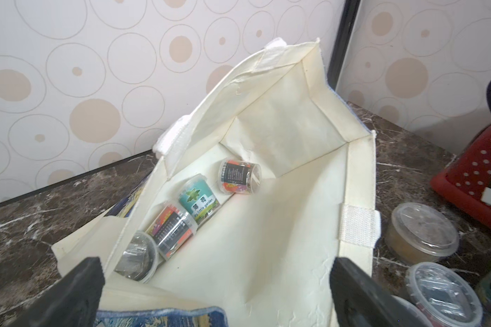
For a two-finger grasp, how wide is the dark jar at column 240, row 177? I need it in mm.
Around 77 mm across.
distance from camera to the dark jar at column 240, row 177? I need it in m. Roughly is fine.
That's 0.43 m.
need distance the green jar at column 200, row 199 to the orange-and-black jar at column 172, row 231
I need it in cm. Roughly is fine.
roughly 7 cm
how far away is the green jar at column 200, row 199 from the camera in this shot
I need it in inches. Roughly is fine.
The depth is 16 in.
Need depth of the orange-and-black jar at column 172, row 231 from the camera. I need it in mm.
Looks like 368 mm.
